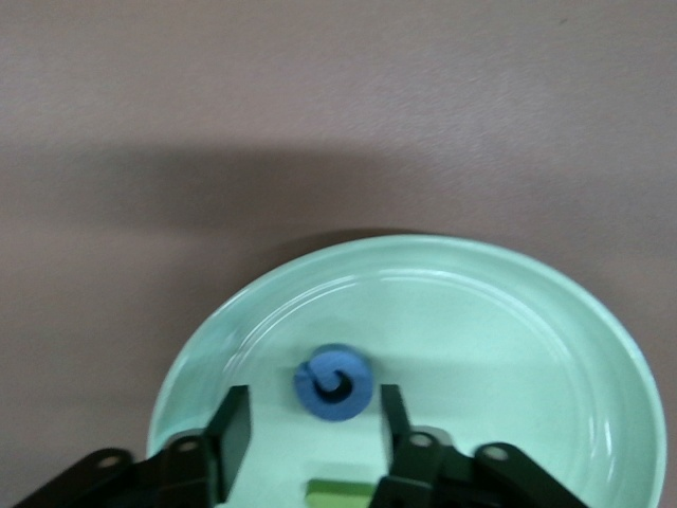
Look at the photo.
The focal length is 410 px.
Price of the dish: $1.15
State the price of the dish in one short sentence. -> The dish costs $1.15.
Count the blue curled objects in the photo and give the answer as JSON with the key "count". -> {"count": 1}
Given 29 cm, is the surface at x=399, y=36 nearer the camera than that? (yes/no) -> Yes
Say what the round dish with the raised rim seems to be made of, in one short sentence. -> It seems to be made of smooth, glossy plastic.
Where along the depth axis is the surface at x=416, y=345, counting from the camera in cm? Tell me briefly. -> About 16.5 cm.
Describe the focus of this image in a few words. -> Soft and slightly blurry.
